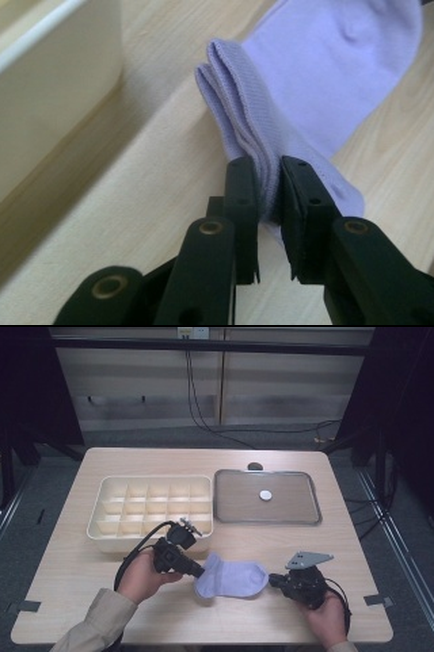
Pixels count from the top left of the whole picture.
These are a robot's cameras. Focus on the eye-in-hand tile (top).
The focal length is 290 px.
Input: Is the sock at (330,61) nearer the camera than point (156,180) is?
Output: no
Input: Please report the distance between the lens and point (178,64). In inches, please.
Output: 6.2 in
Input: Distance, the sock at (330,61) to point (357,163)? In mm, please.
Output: 64 mm
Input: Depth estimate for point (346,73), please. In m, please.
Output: 0.173 m
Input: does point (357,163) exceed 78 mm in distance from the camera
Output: yes
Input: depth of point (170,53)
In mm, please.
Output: 158 mm
